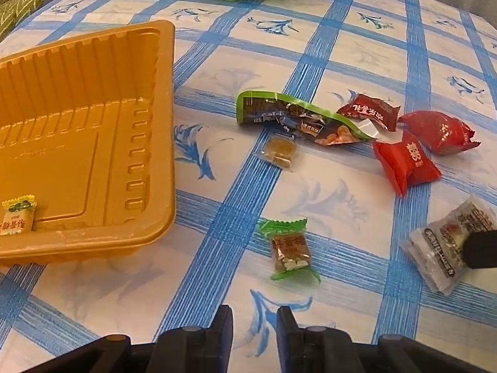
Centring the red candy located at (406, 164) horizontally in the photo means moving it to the left.
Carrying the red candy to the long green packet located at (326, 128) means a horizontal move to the left in the frame.
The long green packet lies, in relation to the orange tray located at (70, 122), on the right side of it in the image.
